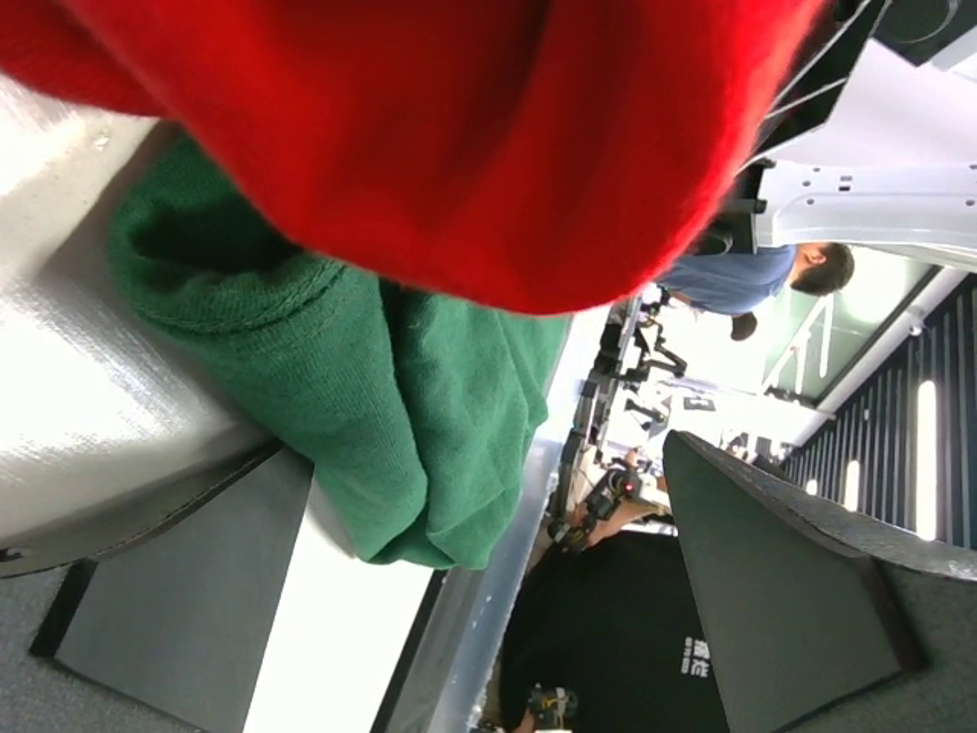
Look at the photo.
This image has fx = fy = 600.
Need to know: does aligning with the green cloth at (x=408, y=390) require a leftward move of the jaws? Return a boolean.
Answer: true
